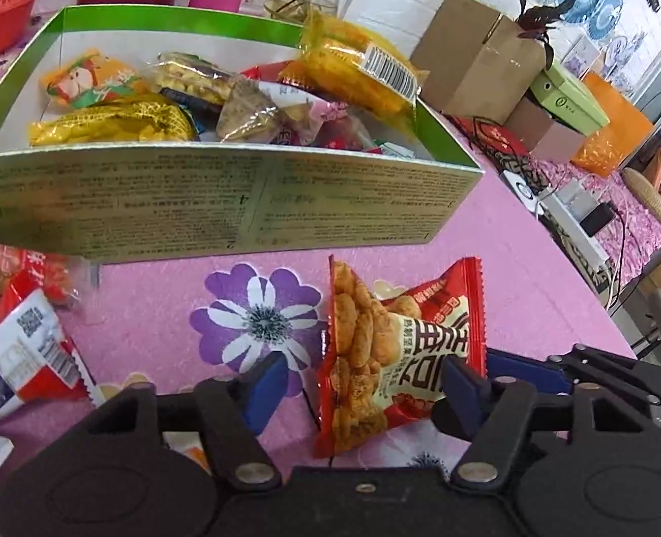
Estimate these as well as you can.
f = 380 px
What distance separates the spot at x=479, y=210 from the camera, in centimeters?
33 cm
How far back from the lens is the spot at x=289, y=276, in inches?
8 in
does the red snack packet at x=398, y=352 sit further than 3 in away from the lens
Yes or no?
yes
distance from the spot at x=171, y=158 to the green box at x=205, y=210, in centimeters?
3 cm
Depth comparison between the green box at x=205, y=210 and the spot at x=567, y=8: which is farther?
the spot at x=567, y=8
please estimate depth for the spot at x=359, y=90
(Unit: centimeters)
23 cm
